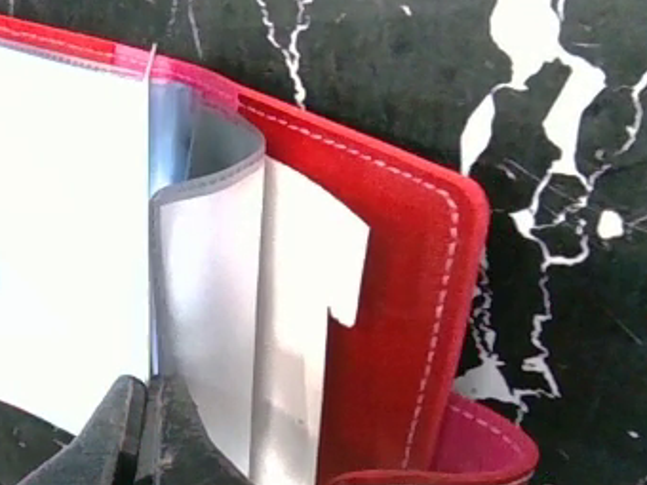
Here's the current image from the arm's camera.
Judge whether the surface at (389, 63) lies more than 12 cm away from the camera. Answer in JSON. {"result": true}
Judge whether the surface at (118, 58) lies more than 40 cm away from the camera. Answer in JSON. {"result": false}
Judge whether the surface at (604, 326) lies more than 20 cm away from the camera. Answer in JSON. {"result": false}
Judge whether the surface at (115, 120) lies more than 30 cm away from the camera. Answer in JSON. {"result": false}
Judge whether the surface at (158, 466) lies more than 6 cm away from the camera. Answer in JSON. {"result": true}
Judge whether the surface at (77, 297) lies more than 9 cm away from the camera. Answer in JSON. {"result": true}
